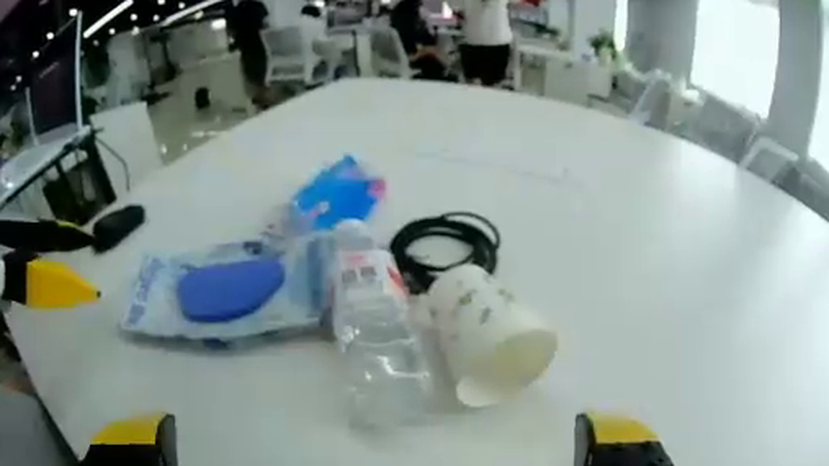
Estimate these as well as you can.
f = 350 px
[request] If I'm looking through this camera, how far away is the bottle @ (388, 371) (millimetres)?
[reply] Close to 195 millimetres.
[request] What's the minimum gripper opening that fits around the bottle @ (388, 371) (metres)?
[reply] Maybe 0.048 metres.
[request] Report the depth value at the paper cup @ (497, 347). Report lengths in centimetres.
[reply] Maybe 17.6 centimetres.
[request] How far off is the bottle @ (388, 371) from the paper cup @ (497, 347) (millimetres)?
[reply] About 64 millimetres, straight-line.
